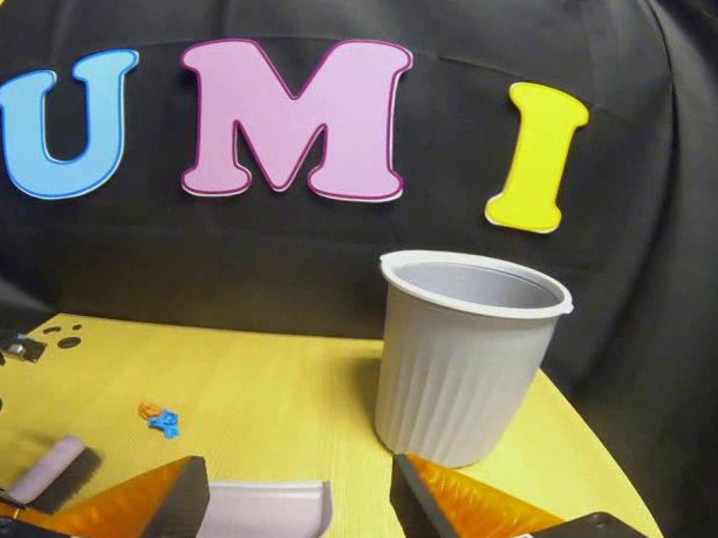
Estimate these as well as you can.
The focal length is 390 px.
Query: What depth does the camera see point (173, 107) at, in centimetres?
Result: 45.0 centimetres.
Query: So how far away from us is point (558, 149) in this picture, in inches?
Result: 19.9 inches.
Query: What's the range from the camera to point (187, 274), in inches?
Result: 22.2 inches.
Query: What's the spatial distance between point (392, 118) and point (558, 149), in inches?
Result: 10.5 inches.
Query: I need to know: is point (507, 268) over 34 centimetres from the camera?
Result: Yes.
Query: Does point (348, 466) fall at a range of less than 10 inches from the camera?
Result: No.
